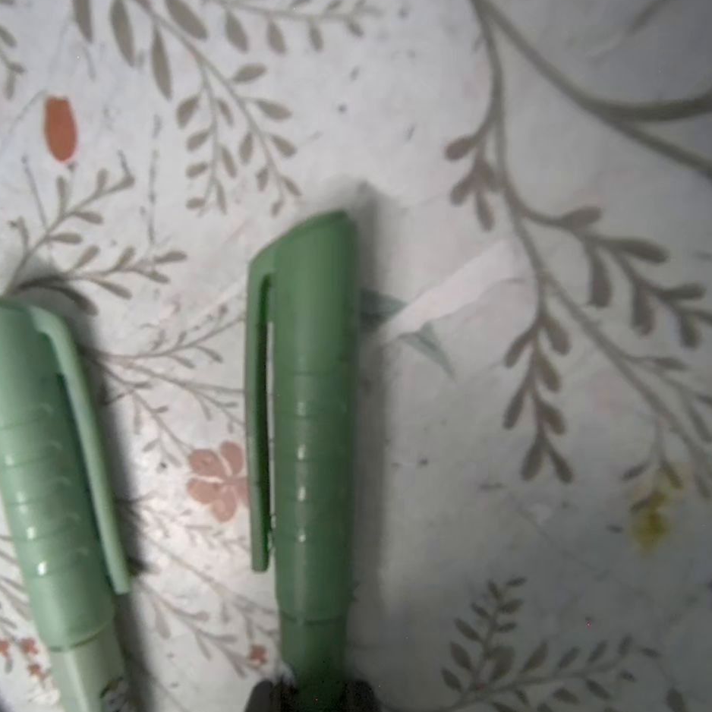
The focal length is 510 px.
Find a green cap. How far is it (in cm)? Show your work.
Position in the image: (20, 354)
Edge pixels: (7, 299), (91, 636)
Size in pixels = √((91 - 7)² + (636 - 299)²) = 347 px
Actual size ≈ 5.5 cm
Distance from the camera = focal length × actual size / size in pixels = 510 × 5.5 / 347 = 8.1 cm
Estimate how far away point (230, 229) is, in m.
0.08
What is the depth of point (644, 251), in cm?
7.6
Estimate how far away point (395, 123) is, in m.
0.08
